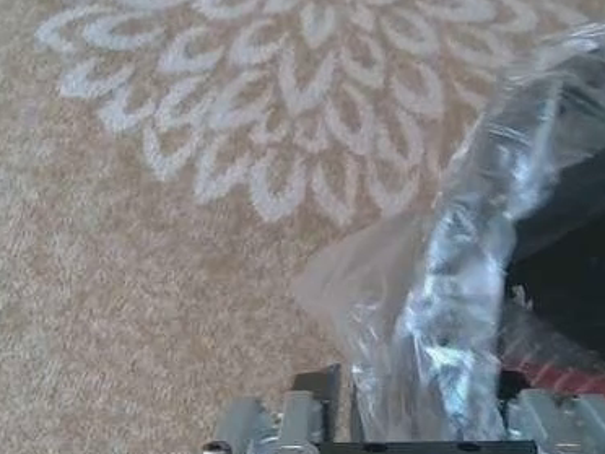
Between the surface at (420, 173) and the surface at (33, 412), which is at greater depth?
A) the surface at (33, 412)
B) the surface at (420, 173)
B
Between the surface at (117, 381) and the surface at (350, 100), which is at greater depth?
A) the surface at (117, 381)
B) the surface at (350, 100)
B
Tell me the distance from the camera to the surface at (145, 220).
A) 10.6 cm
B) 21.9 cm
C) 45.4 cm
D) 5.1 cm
C
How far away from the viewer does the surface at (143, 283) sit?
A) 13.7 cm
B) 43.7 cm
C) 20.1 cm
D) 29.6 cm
B
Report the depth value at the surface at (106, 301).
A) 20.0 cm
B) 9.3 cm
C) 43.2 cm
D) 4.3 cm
C
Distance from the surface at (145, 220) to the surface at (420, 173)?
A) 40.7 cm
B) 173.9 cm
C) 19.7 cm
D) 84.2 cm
C
